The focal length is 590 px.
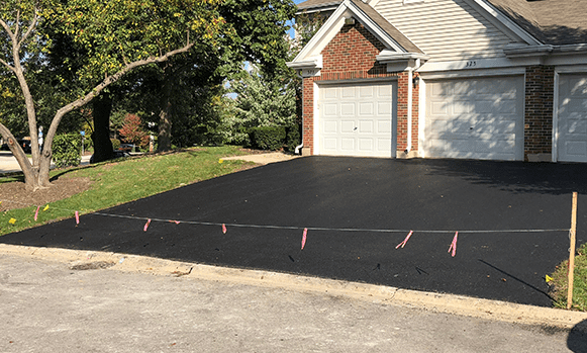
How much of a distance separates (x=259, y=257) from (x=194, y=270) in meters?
1.02

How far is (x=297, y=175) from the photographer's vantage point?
16.5 meters

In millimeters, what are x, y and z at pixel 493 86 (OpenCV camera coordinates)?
(6163, -2770, 18200)

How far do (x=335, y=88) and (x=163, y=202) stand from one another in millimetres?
8761

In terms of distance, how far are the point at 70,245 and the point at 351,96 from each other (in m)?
11.8

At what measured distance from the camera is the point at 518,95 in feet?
58.2

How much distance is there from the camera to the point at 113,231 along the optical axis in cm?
1188

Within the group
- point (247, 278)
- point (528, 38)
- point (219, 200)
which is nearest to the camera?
point (247, 278)

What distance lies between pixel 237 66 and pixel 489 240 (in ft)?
57.0

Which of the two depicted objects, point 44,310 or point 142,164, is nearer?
point 44,310

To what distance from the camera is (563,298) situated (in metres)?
6.78

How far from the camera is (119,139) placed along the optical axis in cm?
6807

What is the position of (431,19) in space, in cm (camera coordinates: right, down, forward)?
(453, -512, 1935)

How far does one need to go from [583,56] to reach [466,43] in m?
3.43

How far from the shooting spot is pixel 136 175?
59.2 ft

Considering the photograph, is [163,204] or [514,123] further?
[514,123]

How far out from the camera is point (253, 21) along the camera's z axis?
24.7 meters

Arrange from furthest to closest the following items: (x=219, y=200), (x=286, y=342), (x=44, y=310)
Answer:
(x=219, y=200), (x=44, y=310), (x=286, y=342)

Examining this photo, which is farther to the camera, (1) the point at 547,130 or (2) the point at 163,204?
(1) the point at 547,130

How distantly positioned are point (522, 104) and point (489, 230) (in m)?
9.13

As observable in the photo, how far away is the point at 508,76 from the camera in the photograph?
17882 millimetres

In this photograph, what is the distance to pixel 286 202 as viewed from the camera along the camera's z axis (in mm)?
13139

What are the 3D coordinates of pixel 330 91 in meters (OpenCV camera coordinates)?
(1.31, -2.98, 20.81)
